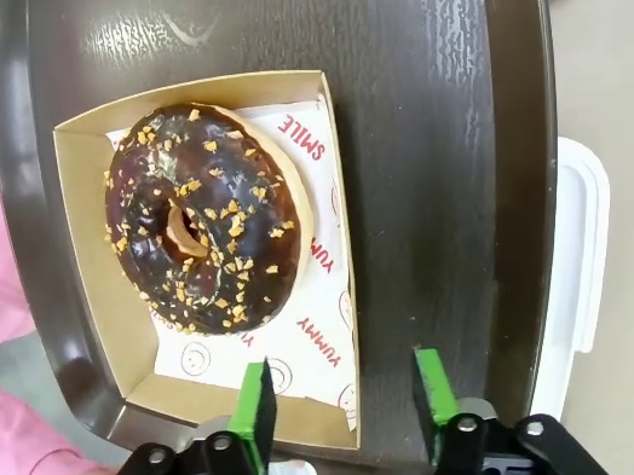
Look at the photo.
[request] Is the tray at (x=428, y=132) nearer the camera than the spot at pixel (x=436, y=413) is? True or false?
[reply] false
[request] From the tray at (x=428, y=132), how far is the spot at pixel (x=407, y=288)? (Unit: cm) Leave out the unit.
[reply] 6.1
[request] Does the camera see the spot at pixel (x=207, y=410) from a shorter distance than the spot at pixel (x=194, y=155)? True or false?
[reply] false
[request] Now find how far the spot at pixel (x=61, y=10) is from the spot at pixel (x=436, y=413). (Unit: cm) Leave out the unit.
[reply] 25.1
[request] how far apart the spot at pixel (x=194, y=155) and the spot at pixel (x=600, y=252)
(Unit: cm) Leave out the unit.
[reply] 30.5
